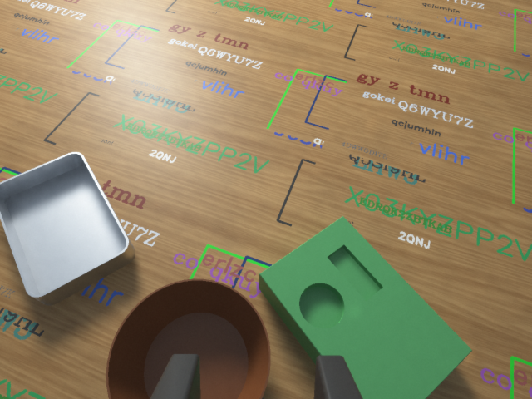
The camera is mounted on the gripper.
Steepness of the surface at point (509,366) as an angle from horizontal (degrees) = 0
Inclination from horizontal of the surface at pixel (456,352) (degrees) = 0
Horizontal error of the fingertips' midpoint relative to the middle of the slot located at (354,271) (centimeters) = 12.0
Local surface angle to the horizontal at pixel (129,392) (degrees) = 66
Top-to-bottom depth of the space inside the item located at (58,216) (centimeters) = 1.9
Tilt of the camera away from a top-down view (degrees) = 32
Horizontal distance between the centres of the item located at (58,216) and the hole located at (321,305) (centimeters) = 22.9
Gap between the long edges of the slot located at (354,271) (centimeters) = 1.8
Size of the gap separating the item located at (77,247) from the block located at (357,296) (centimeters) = 10.9
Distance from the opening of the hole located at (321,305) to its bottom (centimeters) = 0.8
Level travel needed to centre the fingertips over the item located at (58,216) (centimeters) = 22.0
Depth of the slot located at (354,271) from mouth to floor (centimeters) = 0.5
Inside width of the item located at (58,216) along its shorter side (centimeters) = 7.7
